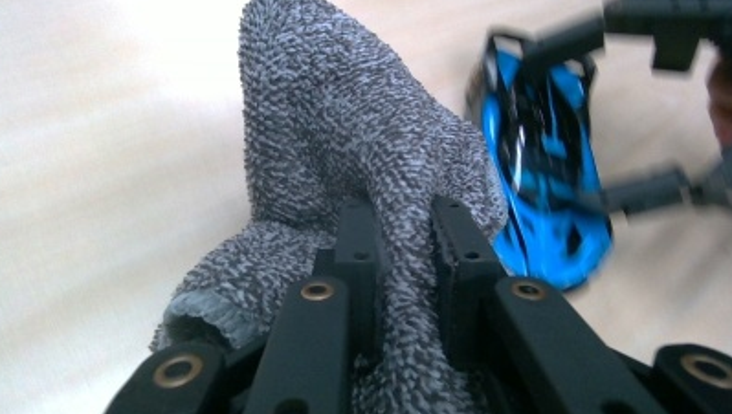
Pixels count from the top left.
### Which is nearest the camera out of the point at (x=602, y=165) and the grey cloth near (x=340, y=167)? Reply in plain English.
The grey cloth near (x=340, y=167) is nearer.

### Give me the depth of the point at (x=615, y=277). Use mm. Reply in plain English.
Approximately 199 mm.

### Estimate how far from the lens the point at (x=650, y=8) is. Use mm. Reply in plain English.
The camera is 180 mm from the point at (x=650, y=8).

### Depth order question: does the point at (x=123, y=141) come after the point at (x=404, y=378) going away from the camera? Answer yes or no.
Yes.

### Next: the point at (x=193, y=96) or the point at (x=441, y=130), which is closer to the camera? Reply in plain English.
The point at (x=441, y=130) is the nearer one.

